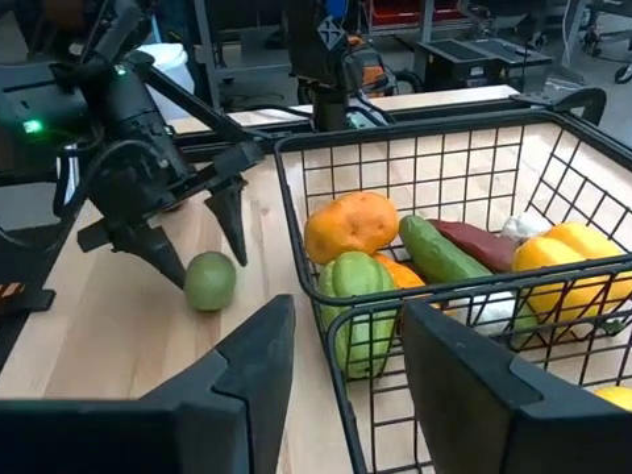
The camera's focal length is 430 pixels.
the cucumber observed depth (cm): 37.5
point-to-point distance the fruit at (211, 279)–the cucumber at (448, 257) (cm): 21.0
width of the fruit (cm): 4.5
